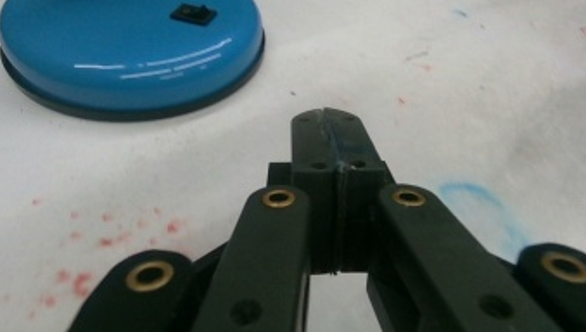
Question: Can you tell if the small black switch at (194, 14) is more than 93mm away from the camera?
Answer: Yes

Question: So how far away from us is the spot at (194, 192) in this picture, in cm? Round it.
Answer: 16cm

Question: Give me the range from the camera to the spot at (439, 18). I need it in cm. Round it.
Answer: 29cm

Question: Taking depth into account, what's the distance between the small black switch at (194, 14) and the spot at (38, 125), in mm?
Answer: 96mm

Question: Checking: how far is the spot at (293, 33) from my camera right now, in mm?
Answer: 254mm

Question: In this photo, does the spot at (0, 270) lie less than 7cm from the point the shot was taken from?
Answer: No

